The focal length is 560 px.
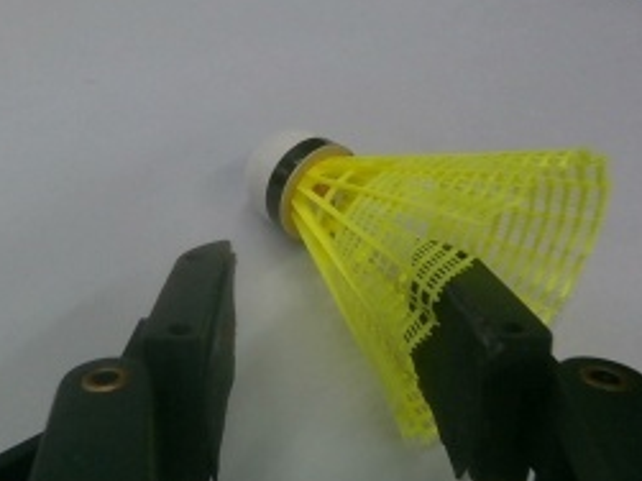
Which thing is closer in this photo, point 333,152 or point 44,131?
point 333,152

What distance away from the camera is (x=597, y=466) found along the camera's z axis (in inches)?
2.33

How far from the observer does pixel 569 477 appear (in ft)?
0.22

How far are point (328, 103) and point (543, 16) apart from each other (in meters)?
0.14

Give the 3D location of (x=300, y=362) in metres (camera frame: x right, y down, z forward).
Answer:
(-0.005, 0.029, 0.132)

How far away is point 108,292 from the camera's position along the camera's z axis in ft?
0.43

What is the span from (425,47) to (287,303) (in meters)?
0.15

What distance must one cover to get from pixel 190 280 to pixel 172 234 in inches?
2.51

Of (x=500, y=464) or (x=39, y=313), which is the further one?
(x=39, y=313)

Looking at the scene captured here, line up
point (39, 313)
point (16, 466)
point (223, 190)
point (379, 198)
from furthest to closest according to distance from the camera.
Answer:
point (223, 190)
point (39, 313)
point (379, 198)
point (16, 466)

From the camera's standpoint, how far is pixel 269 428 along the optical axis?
0.12 metres

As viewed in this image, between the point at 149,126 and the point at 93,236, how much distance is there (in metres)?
0.05

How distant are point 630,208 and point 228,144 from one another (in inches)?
5.31

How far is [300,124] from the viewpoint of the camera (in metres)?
0.19

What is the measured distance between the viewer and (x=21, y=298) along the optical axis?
126 mm

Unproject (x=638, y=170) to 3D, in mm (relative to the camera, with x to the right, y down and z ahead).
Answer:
(113, -25, 210)

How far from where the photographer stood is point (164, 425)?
2.90 inches

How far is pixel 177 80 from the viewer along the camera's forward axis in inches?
7.56

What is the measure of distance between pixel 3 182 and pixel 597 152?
200 millimetres

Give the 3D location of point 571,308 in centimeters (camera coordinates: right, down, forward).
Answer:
(6.9, 1.9, 16.0)

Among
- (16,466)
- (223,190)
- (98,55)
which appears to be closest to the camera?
(16,466)

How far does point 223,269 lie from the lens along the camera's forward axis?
9.2 cm

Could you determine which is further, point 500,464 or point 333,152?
point 333,152
